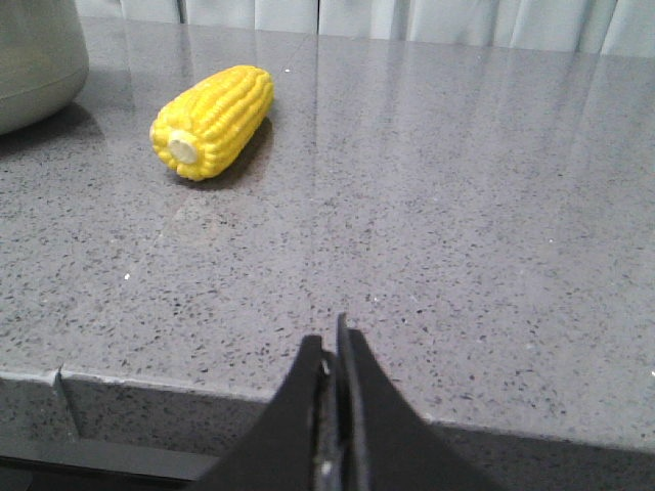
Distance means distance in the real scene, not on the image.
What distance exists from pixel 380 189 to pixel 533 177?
4.37 inches

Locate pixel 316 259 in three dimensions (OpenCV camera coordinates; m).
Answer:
(-0.004, 0.013, 0.252)

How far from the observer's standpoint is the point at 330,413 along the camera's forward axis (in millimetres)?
94

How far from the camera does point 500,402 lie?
18.3cm

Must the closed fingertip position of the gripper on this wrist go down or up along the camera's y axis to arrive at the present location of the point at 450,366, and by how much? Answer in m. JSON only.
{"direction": "down", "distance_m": 0.020}

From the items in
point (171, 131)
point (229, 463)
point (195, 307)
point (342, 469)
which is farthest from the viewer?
point (171, 131)

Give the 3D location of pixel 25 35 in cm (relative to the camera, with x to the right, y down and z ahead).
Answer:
(-18.9, -12.5, 32.1)

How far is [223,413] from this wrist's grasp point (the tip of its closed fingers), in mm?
86

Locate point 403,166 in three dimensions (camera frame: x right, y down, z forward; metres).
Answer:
(0.055, -0.047, 0.352)

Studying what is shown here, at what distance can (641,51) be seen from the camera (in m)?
0.683

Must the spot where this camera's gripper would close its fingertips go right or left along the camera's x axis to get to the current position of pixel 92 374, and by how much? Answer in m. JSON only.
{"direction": "left", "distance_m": 0.088}

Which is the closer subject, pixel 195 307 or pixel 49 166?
pixel 195 307

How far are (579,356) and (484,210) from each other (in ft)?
0.386

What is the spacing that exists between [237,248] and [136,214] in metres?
0.067

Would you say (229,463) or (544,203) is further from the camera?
(544,203)

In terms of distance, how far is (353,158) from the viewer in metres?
0.360

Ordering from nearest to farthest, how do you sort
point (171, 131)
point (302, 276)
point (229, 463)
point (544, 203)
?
point (229, 463)
point (302, 276)
point (171, 131)
point (544, 203)

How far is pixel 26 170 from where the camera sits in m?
0.319

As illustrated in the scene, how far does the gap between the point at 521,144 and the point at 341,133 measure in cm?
14.1

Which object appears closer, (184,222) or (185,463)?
(185,463)

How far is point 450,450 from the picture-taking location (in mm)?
70

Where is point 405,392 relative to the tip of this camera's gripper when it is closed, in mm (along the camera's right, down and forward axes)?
(27, 26, 68)

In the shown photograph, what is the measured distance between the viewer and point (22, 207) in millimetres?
282

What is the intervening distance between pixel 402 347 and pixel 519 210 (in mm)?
146

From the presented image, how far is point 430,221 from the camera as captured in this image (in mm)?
290

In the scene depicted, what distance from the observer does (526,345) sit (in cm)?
20.9

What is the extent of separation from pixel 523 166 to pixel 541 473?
235 mm
